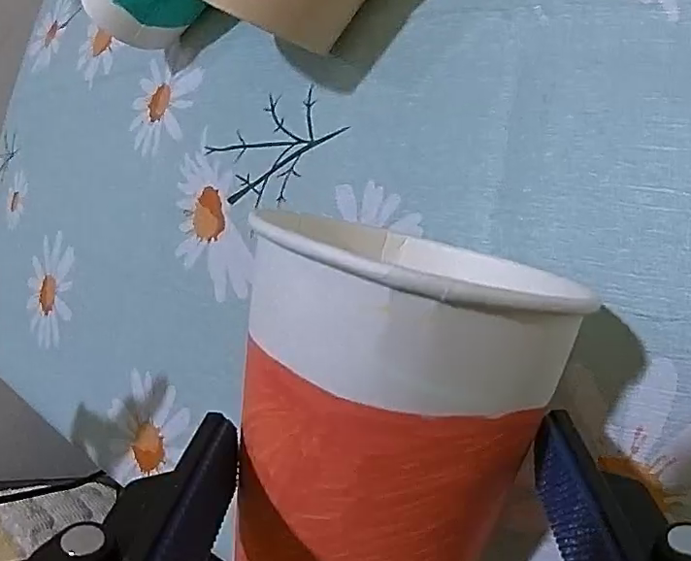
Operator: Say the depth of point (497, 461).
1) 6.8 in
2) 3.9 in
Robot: 2) 3.9 in
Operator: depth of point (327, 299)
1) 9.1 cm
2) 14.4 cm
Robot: 1) 9.1 cm
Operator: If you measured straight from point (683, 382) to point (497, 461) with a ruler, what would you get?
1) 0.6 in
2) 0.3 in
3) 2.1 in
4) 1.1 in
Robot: 3) 2.1 in
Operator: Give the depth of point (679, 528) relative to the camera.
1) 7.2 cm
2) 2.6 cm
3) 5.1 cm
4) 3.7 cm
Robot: 1) 7.2 cm
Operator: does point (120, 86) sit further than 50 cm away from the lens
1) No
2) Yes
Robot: 1) No
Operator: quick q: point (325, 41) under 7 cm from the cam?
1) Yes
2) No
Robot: 2) No
